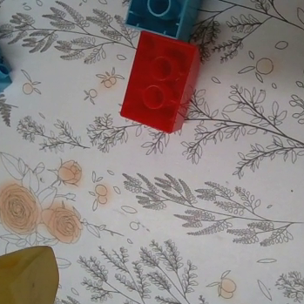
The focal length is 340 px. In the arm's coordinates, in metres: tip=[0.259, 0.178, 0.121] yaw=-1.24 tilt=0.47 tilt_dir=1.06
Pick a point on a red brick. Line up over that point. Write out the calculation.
Red brick: pixel (159, 81)
Going straight down, the gripper lands at: (242, 175)
Gap right in the image: about -0.041 m
Gap up in the image: about 0.054 m
Image right, in the arm's axes = (cos(yaw), sin(yaw)) = (cos(-1.24), sin(-1.24)) = (0.325, -0.946)
Image up, in the arm's axes = (-sin(yaw), cos(yaw)) = (0.946, 0.325)
Move = gap right * image right + gap up * image up = -0.041 * (0.325, -0.946) + 0.054 * (0.946, 0.325) = (0.038, 0.056) m
Goal = tip + move = (0.259, 0.178) + (0.038, 0.056) = (0.297, 0.234) m
Distance to move = sqrt(0.038^2 + 0.056^2) = 0.068 m
Lined up before the move (within 0.02 m)? 0.068 >= 0.02, so no
